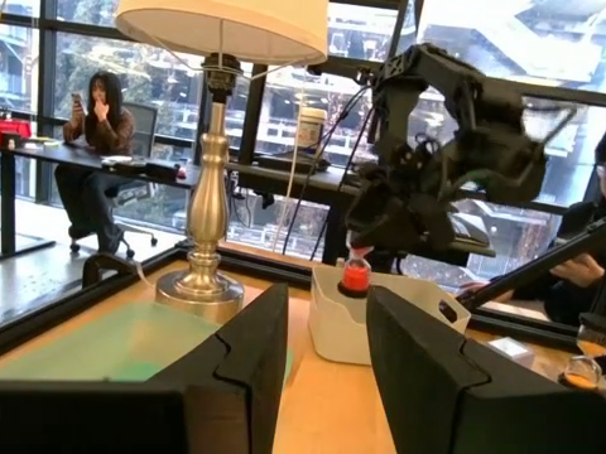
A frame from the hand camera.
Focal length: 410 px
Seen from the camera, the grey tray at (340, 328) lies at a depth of 0.52 m.
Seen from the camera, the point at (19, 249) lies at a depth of 2.75 m.
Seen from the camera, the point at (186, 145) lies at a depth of 3.40 m.
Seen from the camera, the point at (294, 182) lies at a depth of 1.18 m.
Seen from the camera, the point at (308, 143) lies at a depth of 1.49 m.
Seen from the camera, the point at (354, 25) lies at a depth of 3.09 m.
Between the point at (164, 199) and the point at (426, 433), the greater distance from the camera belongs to the point at (164, 199).
